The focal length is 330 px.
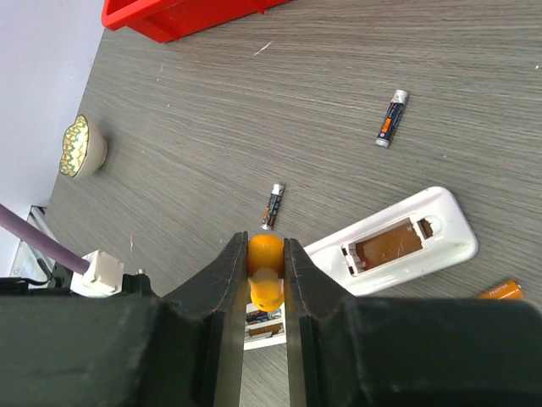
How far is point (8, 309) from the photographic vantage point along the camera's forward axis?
1.29 inches

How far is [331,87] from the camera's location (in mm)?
284

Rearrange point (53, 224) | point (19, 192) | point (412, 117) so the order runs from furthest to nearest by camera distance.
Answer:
point (19, 192) → point (53, 224) → point (412, 117)

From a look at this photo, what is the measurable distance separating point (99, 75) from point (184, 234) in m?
0.39

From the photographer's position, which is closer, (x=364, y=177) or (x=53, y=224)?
(x=364, y=177)

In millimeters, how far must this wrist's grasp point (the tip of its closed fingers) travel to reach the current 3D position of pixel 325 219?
127

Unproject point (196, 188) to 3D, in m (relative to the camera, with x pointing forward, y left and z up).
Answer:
(0.371, 0.085, 0.016)

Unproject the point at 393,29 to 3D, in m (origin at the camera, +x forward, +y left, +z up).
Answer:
(0.257, -0.095, 0.136)

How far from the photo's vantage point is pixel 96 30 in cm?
63.0

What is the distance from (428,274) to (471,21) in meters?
0.17

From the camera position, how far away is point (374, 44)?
265mm

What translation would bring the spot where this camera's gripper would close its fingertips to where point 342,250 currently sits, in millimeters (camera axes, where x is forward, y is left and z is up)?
(82, -52, -15)

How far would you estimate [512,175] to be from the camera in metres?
0.20

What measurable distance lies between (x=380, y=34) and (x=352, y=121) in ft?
0.24

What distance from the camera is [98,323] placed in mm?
32

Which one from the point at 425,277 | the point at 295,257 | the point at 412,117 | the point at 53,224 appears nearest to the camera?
the point at 295,257

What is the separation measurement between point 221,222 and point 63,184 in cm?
43.1

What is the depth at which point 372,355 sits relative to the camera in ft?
0.10

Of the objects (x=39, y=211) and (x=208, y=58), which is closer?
(x=208, y=58)

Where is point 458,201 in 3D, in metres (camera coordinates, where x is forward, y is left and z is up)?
(0.212, -0.120, 0.001)

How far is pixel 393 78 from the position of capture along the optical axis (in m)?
0.25

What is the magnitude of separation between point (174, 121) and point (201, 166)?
90 millimetres

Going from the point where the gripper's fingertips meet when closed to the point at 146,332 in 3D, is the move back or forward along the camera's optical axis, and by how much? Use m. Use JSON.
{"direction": "back", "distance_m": 0.117}

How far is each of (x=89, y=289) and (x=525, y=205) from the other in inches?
9.49

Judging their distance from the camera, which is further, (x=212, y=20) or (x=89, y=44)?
(x=89, y=44)

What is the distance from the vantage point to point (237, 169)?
337 millimetres

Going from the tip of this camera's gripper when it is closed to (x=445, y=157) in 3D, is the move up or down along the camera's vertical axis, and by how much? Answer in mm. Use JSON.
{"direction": "up", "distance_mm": 49}
